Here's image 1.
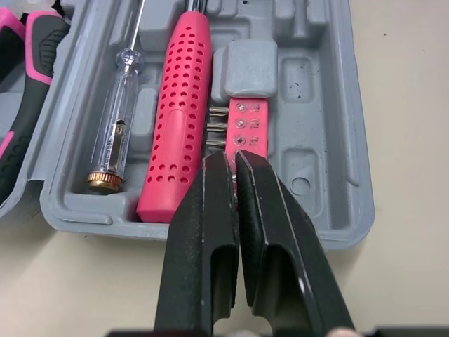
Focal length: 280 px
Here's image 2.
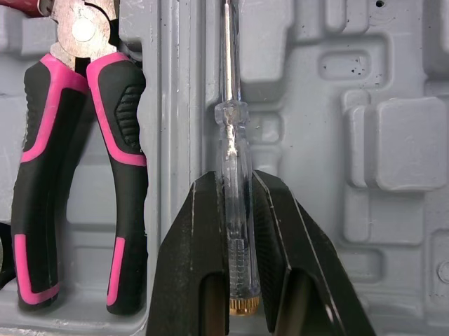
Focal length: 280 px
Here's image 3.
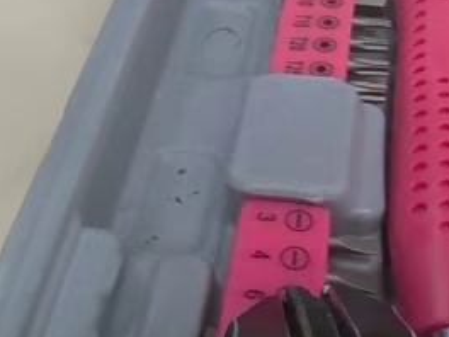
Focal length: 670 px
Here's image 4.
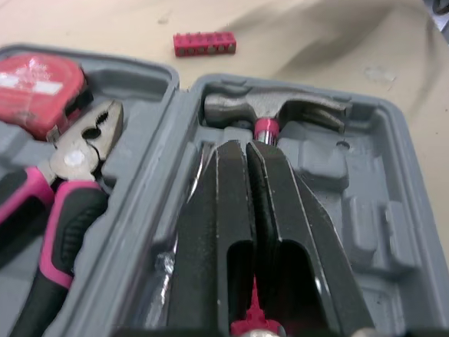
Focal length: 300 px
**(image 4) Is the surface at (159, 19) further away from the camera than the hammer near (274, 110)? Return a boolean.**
true

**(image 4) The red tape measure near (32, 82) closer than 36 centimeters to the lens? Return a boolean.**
true

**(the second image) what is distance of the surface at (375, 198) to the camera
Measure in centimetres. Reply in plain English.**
The surface at (375, 198) sits about 10.0 centimeters away.

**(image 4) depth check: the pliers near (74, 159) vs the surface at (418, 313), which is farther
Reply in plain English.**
the pliers near (74, 159)

